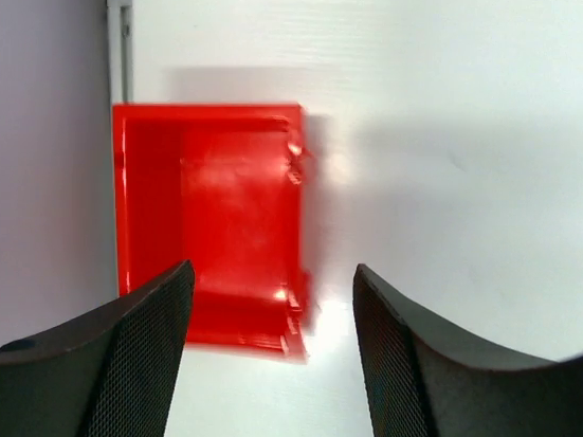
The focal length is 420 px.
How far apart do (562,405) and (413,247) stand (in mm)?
295

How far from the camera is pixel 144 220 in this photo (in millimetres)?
296

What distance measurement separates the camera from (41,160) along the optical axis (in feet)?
1.012

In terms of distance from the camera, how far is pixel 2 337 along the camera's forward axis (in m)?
0.279

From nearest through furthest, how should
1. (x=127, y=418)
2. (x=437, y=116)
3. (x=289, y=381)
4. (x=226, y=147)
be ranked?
(x=127, y=418)
(x=437, y=116)
(x=226, y=147)
(x=289, y=381)

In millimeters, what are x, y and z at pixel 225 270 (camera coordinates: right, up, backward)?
(-55, -44, -348)

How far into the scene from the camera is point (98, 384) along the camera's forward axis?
0.079 meters

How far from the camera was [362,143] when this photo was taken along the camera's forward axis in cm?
32.2

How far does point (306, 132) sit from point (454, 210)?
0.129m

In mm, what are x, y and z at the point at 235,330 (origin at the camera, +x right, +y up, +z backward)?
(-43, -87, -319)

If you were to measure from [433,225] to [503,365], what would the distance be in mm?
274

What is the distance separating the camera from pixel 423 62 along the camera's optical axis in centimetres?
30.8

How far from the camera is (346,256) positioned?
13.20 inches

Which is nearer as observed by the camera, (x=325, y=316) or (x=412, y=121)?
(x=412, y=121)

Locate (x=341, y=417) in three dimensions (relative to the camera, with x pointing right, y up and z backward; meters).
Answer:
(0.043, -0.171, -0.354)

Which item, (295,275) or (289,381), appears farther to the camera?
(289,381)

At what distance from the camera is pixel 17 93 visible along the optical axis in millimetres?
284

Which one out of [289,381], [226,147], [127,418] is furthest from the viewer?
[289,381]

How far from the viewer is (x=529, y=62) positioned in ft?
0.975

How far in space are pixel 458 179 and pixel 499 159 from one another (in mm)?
33

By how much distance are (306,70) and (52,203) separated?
0.224m

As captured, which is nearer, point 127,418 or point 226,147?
point 127,418

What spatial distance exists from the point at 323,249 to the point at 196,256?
10.7 centimetres
